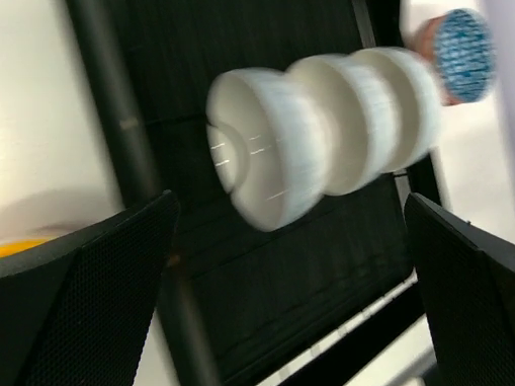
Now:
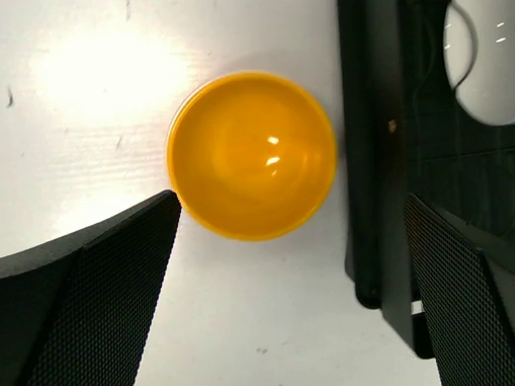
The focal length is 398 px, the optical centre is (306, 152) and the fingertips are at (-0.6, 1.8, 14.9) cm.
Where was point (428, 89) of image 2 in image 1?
[208, 197]
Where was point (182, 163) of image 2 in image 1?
out of view
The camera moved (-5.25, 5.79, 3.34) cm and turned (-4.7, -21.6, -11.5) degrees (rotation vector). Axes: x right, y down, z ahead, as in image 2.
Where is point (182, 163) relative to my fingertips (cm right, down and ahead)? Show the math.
Match in image 1: out of view, so can't triangulate
Depth ≈ 25.7 cm
Right of the camera = (x - centre x) × depth / focal length = (182 - 306) × 25.7 / 398 = -8.0 cm
Down from the camera = (y - centre y) × depth / focal length = (163 - 152) × 25.7 / 398 = 0.7 cm
From the fingertips = (right, down, depth) - fingertips = (-8.0, 0.7, 25.7) - (-0.6, 1.8, 14.9) = (-7.4, -1.1, 10.8) cm
If I closed now, would that point be between the fingertips? no
